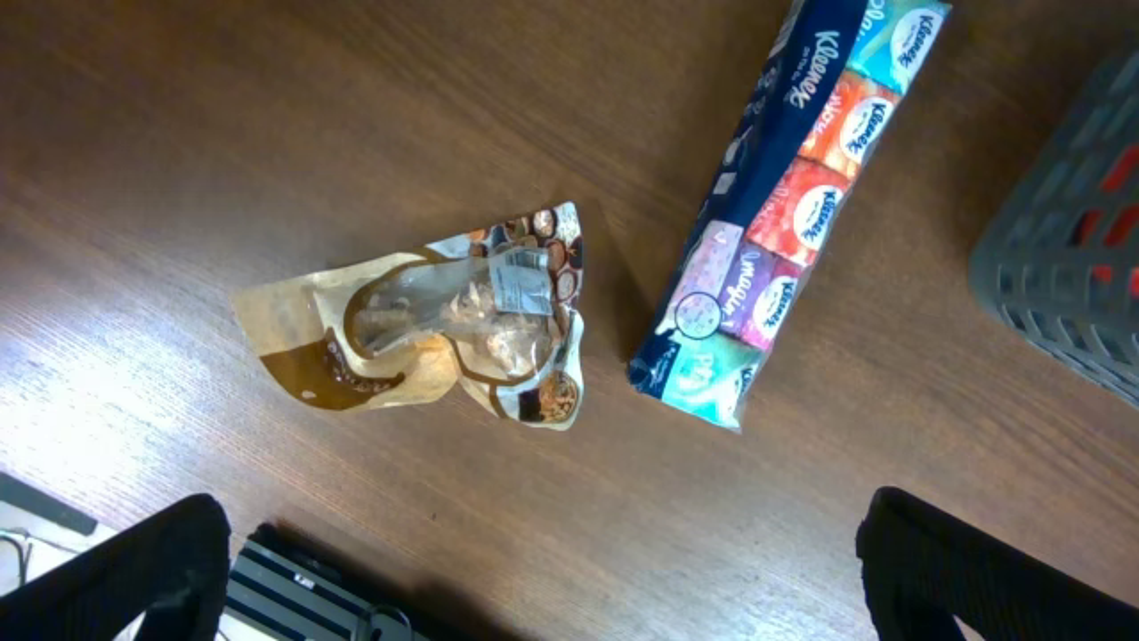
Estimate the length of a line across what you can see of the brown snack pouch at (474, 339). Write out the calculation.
Real size ≈ 17.7 cm
Edges: (287, 391), (578, 312)
Size in pixels = √((578 - 287)² + (391 - 312)²) = 302 px
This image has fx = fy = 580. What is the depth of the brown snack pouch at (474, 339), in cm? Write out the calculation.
Distance from the camera = focal length · real size / size in pixels = 580 · 17.7 / 302 = 34.0 cm
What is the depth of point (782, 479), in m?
0.407
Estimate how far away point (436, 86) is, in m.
0.371
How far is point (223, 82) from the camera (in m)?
0.373
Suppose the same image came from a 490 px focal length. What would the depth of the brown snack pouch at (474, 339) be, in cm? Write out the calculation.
Distance from the camera = focal length · real size / size in pixels = 490 · 17.7 / 302 = 28.7 cm
